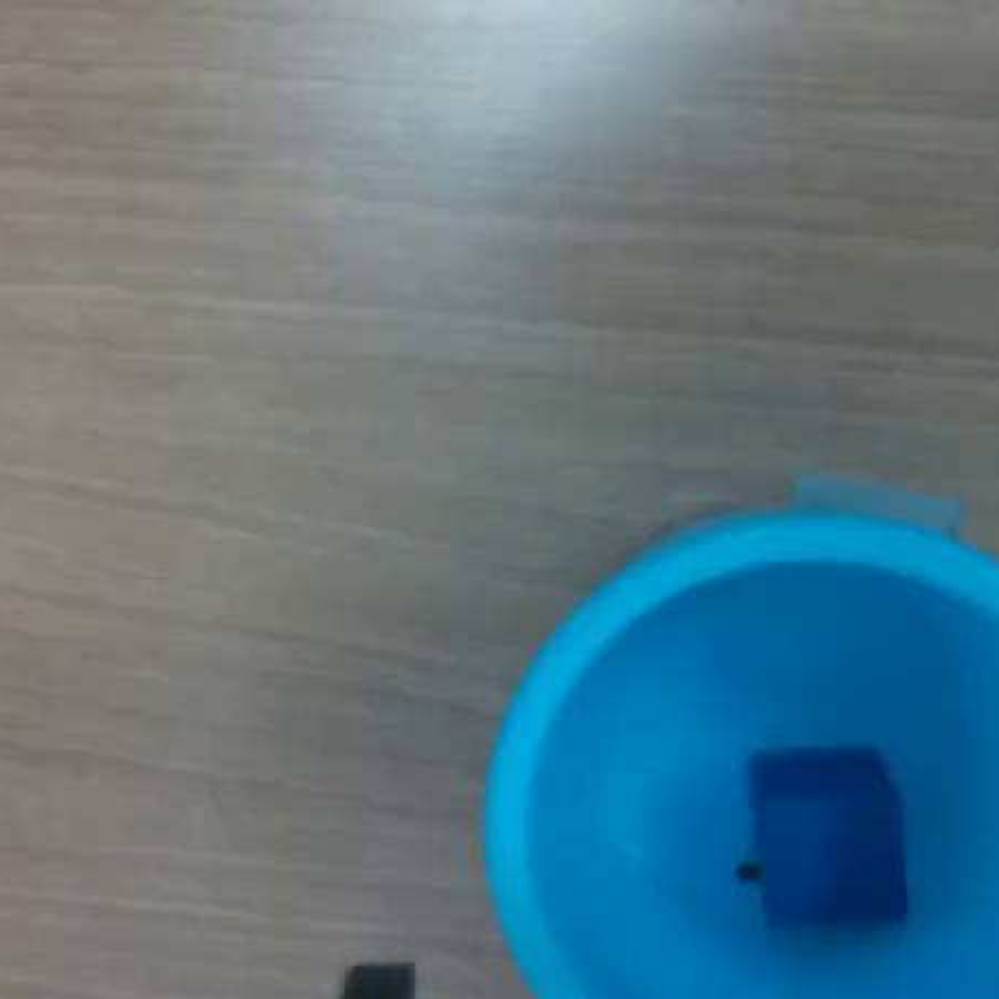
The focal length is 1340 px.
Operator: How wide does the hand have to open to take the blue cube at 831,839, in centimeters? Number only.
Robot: 2.6
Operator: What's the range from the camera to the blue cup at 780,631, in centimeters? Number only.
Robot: 26.8
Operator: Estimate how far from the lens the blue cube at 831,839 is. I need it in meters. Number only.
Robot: 0.248
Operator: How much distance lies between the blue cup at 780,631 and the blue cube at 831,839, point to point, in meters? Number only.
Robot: 0.042
